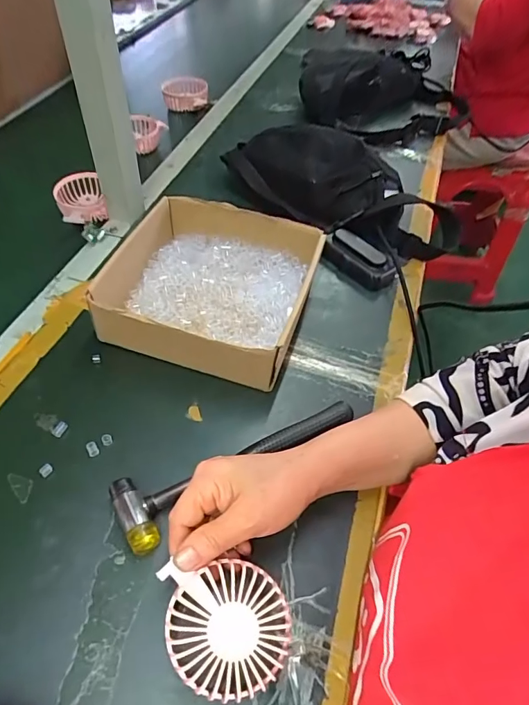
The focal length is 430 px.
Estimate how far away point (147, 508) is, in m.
0.38
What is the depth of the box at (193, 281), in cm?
49.4
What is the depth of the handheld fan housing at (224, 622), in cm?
29.6
